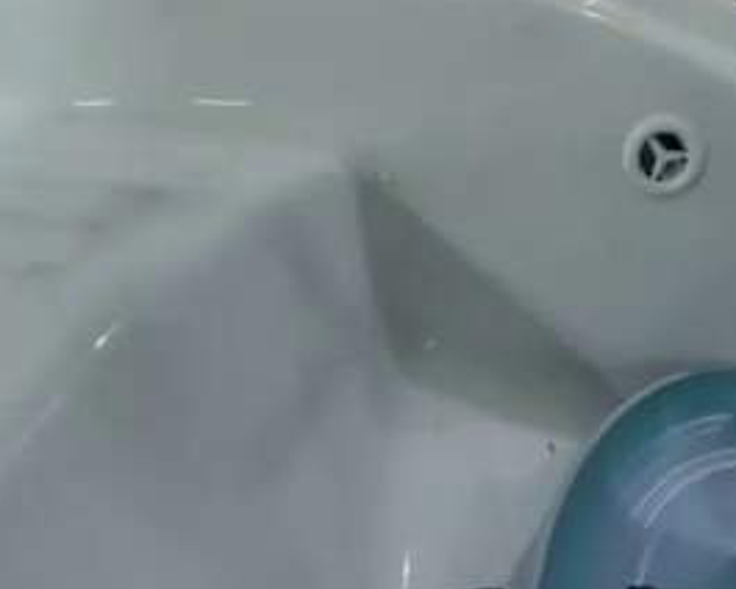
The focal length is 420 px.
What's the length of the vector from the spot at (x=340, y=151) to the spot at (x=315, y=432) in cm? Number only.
9.2
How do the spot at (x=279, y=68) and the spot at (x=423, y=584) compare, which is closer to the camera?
spot at (x=423, y=584)
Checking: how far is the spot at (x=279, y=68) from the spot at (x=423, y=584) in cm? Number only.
17.8
